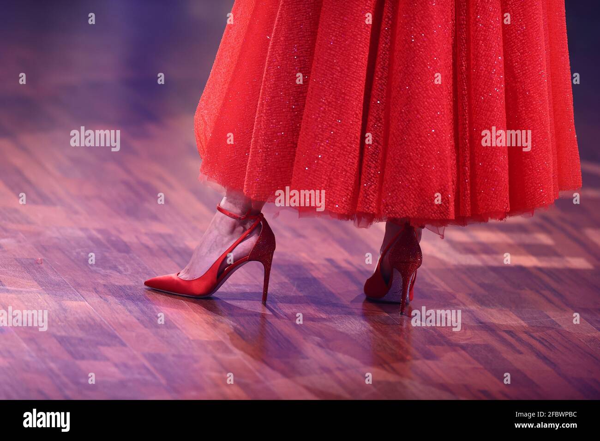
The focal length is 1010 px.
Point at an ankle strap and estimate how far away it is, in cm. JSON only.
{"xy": [237, 215], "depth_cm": 172.2}
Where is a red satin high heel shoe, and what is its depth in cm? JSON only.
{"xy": [213, 272], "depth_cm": 171.7}
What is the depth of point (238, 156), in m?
1.635
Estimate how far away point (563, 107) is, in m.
1.757
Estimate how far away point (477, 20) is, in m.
1.585
